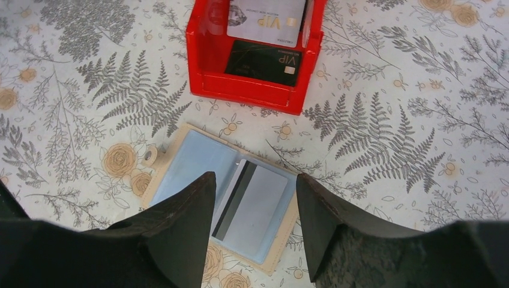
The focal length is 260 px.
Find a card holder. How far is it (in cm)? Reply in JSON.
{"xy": [255, 207], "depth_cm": 26.8}
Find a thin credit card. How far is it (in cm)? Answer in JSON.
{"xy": [264, 20], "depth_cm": 30.4}
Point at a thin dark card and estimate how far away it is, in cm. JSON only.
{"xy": [262, 62], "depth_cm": 30.9}
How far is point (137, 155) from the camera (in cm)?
29.7
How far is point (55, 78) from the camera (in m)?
0.324
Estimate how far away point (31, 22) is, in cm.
34.5
